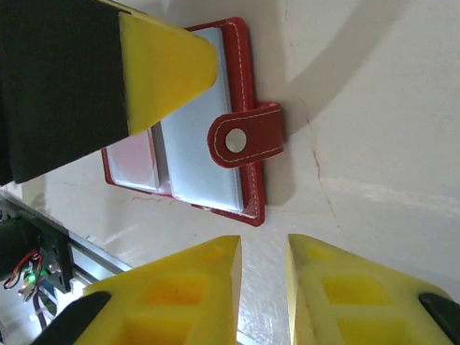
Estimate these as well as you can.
the white credit card near <201, 182> sideways distance from gripper = 3.4 cm to the left
distance from camera to the white credit card near <201, 182> = 20.3 cm
